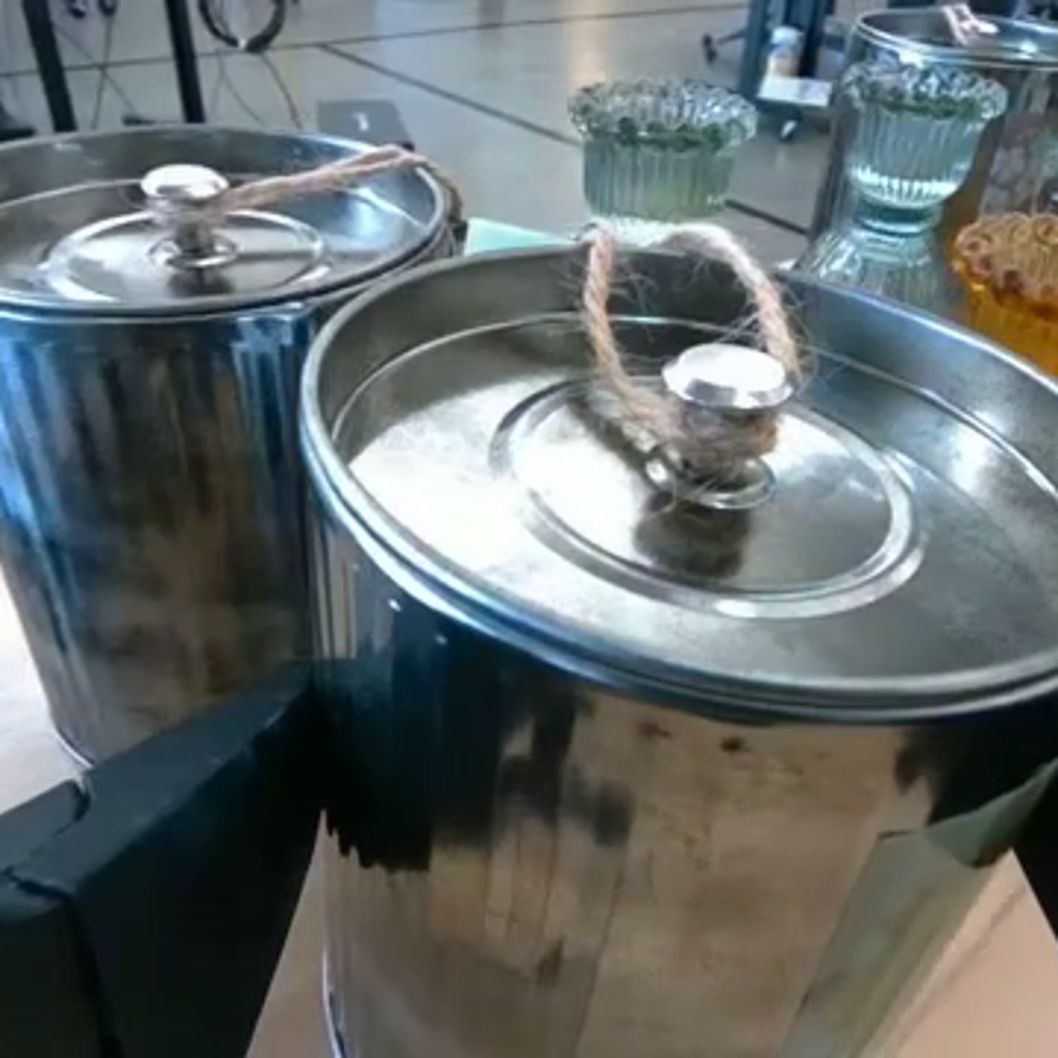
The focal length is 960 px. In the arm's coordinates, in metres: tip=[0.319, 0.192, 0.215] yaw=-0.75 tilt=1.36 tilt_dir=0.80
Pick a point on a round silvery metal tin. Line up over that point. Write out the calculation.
Round silvery metal tin: at (936, 574)
Spot straight below the gripper: (663, 705)
Error right in the picture ≈ 0.019 m
Error up in the picture ≈ -0.016 m, ignoring height (the point only appears above the landing spot because of the viewpoint)
Picture right, in the arm's axes = (cos(yaw), sin(yaw)) = (cos(-0.75), sin(-0.75)) = (0.732, -0.682)
Picture up, in the arm's axes = (-sin(yaw), cos(yaw)) = (0.682, 0.732)
Move = error right × picture right + error up × picture up = 0.019 × (0.732, -0.682) + (-0.016) × (0.682, 0.732) = (0.003, -0.025) m
New position = tip + move = (0.319, 0.192) + (0.003, -0.025) = (0.322, 0.167) m
Length of the move = √(0.003² + (-0.025)²) = 0.025 m
Already lined up (within 0.02 m)? 0.025 ≥ 0.02, so no
